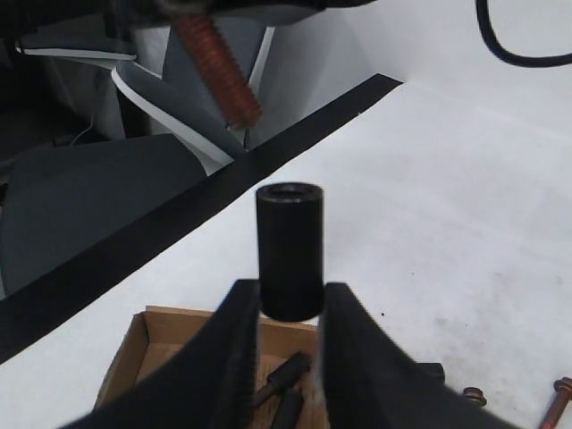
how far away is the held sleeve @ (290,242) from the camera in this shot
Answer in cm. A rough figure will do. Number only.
11
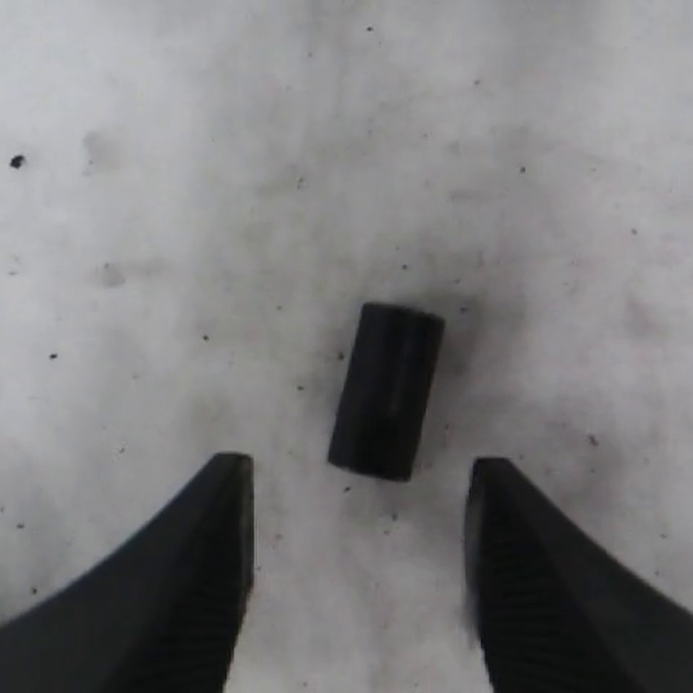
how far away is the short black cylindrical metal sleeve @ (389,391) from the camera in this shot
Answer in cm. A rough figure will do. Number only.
14
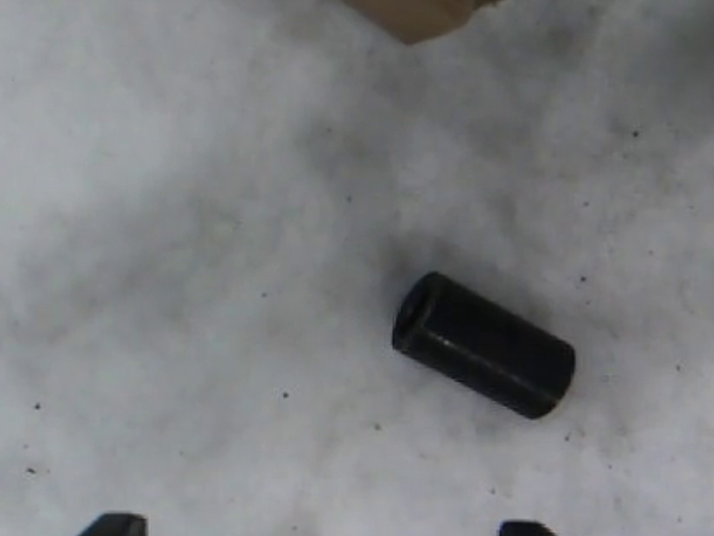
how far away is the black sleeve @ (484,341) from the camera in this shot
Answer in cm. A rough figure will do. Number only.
16
